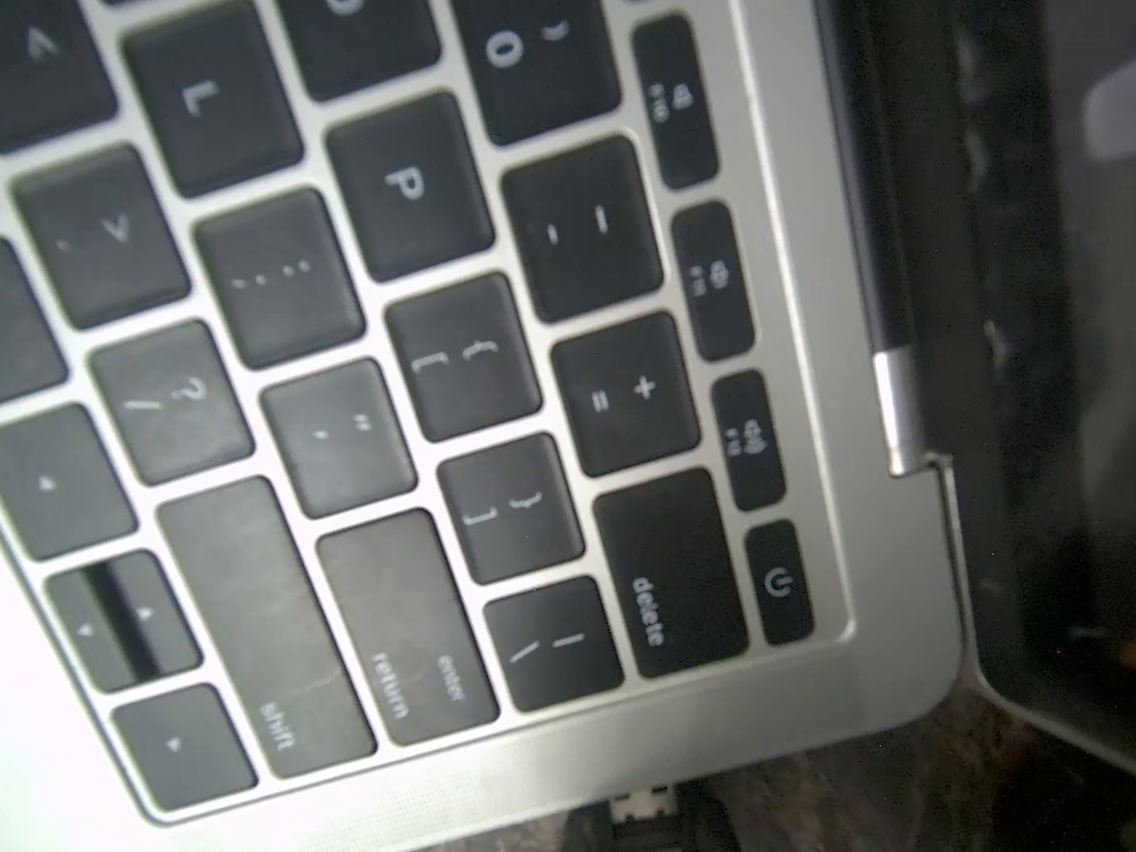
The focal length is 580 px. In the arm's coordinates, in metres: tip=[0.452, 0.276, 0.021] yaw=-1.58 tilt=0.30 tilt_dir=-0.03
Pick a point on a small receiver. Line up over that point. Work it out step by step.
Small receiver: at (645, 797)
Where the gripper would land: (642, 820)
Offset right in the picture ≈ 0.000 m
Offset up in the picture ≈ 0.006 m
Picture right, in the arm's axes = (cos(yaw), sin(yaw)) = (cos(-1.58), sin(-1.58)) = (-0.009, -1.000)
Picture up, in the arm's axes = (-sin(yaw), cos(yaw)) = (1.000, -0.009)
Move = offset right × picture right + offset up × picture up = 0.000 × (-0.009, -1.000) + 0.006 × (1.000, -0.009) = (0.006, 0.000) m
Target = tip + move = (0.452, 0.276) + (0.006, 0.000) = (0.458, 0.276) m
Distance to move = √(0.006² + 0.000²) = 0.006 m
Lined up before the move (within 0.02 m)? 0.006 < 0.02, so yes
